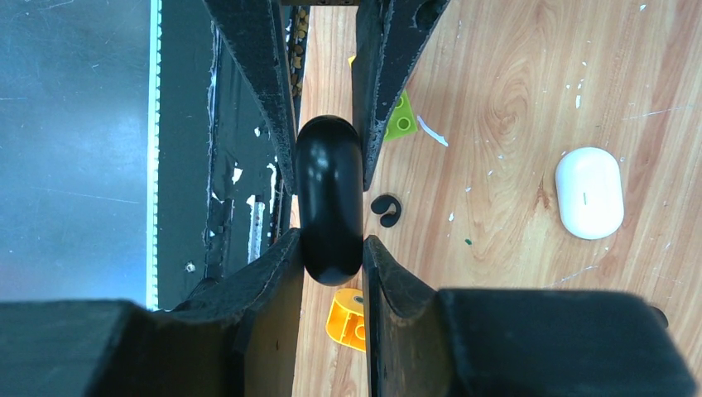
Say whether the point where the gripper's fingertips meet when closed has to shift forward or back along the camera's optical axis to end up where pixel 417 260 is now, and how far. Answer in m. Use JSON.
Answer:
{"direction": "forward", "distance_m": 0.154}

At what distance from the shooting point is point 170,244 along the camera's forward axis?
0.345 metres

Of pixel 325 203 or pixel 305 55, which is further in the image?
pixel 305 55

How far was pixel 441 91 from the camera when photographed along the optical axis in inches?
10.85

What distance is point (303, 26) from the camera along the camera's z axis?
0.287 meters

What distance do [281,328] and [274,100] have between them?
6.9 cm

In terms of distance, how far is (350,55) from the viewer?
0.930ft

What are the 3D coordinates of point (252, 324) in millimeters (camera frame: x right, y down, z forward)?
(-17, 24, 65)

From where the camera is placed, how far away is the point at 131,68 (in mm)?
320

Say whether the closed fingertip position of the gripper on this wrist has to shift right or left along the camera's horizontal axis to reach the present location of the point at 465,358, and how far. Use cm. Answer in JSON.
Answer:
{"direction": "right", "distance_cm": 1.6}

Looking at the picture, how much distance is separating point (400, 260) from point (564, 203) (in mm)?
133

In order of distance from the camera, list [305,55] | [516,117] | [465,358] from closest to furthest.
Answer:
[465,358] → [516,117] → [305,55]

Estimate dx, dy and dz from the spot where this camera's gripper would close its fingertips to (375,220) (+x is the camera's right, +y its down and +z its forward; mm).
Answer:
(30, 2, 155)

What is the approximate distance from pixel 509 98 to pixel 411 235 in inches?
5.17

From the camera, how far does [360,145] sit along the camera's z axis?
0.135m

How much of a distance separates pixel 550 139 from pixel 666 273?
0.136m

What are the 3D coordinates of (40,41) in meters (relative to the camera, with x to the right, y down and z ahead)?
(-0.290, -0.146, 0.333)

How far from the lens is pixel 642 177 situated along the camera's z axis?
25.9cm

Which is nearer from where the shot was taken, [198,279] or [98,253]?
[198,279]

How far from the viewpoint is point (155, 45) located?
311 mm

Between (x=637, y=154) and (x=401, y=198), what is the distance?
0.572ft

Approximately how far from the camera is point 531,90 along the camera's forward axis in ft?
0.864

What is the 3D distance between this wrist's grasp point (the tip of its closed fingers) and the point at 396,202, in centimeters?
15.3

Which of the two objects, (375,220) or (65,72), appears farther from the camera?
(65,72)

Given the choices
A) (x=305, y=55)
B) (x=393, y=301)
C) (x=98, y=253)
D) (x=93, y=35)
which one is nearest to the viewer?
(x=393, y=301)

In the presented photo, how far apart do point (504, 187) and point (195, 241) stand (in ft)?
0.919

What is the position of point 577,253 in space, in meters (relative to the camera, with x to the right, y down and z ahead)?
(0.181, 0.045, 0.278)
